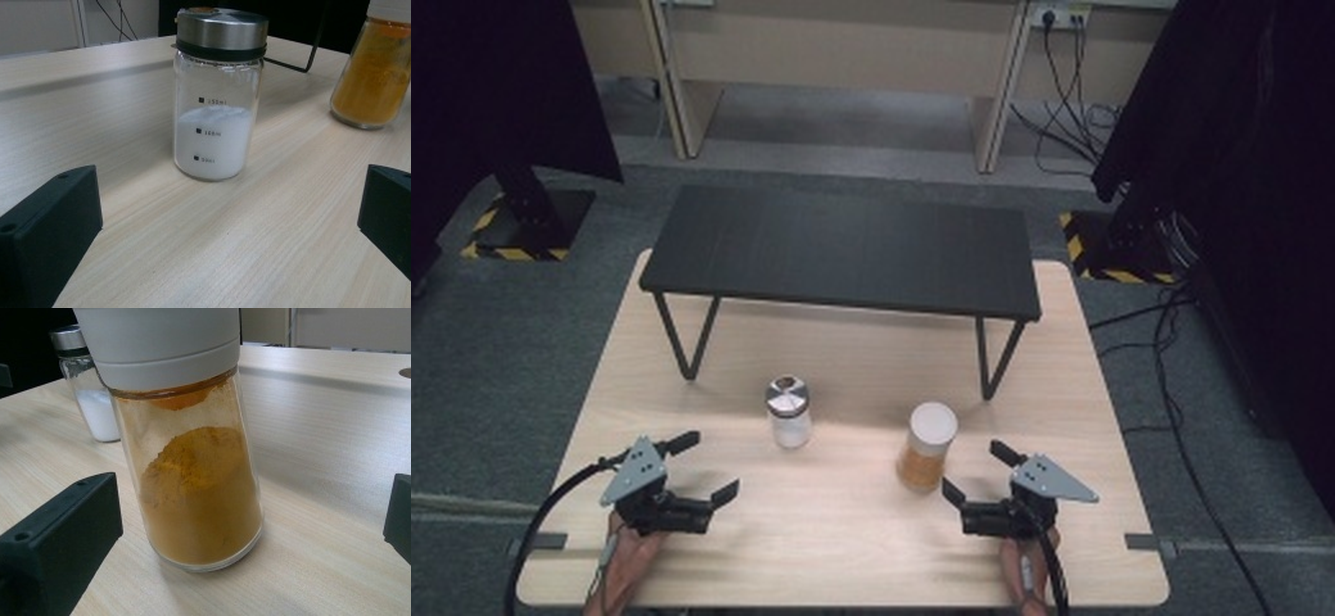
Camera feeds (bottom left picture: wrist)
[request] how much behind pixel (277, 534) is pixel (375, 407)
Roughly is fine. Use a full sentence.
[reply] Pixel (375, 407) is more remote from the camera than pixel (277, 534) by 122 mm.
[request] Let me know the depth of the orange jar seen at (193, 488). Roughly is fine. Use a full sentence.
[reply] By my estimate, the orange jar seen at (193, 488) is 137 mm from the camera.
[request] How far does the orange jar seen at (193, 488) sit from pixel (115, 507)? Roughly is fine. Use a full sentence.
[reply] A string stretched from pixel (115, 507) to the orange jar seen at (193, 488) would measure 53 mm.
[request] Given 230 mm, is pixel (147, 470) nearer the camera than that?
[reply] Yes
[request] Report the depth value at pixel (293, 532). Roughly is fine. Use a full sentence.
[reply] The range from the camera to pixel (293, 532) is 184 mm.
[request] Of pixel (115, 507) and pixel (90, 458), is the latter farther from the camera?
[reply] Yes
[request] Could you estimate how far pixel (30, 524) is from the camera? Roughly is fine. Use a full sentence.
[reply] The distance between the camera and pixel (30, 524) comes out to 64 mm.
